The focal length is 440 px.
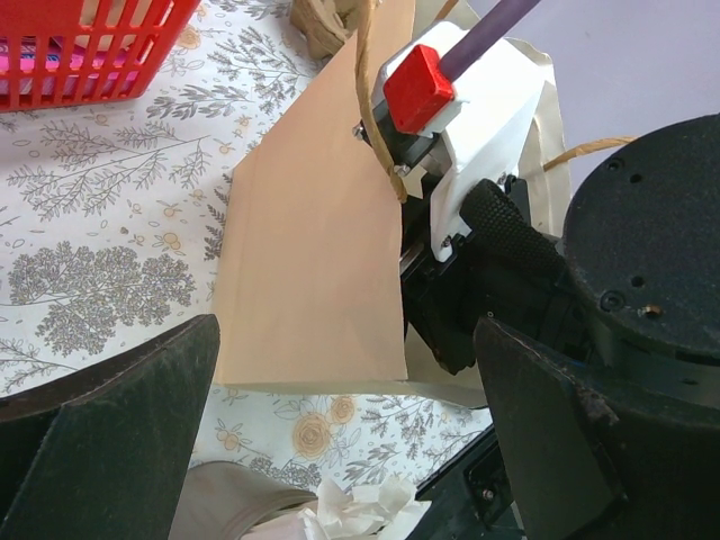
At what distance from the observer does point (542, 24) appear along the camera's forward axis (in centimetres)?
65.3

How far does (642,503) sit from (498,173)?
13.2 centimetres

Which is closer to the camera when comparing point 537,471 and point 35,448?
point 35,448

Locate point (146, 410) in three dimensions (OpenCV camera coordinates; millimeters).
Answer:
(-46, 31, 98)

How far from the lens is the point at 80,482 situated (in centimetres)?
7.5

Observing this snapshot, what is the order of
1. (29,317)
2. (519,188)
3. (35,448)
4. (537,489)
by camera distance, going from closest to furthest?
(35,448) < (537,489) < (519,188) < (29,317)

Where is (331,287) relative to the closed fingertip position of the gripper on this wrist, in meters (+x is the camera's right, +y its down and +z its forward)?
(-0.008, -0.011, 0.068)

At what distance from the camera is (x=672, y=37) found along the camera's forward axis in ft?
1.80

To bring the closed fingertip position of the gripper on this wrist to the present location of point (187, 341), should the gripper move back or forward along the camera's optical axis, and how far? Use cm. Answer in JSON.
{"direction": "back", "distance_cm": 2.7}

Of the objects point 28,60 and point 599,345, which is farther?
point 28,60

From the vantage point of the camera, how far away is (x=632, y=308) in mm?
89

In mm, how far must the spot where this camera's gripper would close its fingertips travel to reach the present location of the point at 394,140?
66

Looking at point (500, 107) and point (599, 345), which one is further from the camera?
point (500, 107)

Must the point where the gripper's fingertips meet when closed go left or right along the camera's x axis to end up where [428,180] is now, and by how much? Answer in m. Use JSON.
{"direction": "right", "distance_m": 0.030}

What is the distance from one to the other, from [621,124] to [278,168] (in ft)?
1.78

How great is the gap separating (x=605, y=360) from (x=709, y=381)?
0.03 m

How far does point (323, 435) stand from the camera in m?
0.43

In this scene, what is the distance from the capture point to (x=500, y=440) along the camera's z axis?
127 mm

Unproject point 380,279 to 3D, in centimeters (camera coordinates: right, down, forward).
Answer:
(1.2, 0.2, 18.4)

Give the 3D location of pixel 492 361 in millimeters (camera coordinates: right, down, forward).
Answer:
(43, 26, 133)

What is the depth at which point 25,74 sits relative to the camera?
0.29 m

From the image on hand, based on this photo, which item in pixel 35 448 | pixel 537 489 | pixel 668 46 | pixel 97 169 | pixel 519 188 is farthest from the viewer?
pixel 668 46

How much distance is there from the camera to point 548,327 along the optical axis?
0.17m

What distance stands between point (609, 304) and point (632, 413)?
0.094 feet

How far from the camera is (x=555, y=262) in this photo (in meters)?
0.17

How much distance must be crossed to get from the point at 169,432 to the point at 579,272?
0.11 m

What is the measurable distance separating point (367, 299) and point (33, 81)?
0.30 metres
